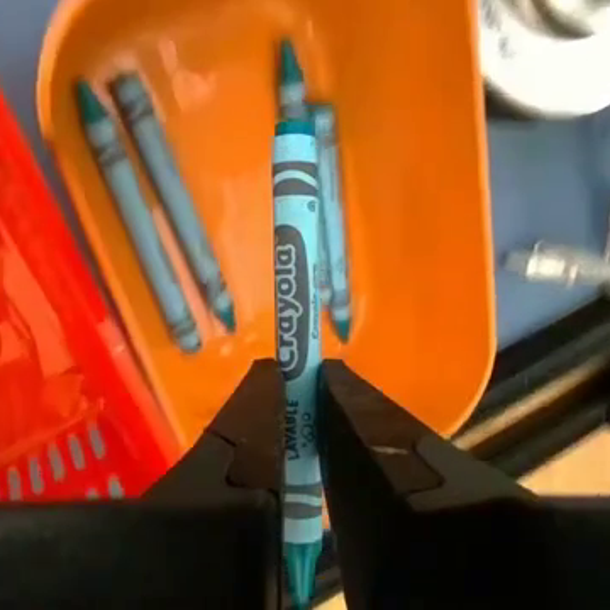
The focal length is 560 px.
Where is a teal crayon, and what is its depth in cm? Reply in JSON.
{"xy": [109, 153], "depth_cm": 15.7}
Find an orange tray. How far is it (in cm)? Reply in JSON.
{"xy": [388, 56], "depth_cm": 15.6}
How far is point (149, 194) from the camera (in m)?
0.171
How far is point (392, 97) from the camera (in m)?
0.163
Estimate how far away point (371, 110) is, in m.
0.173
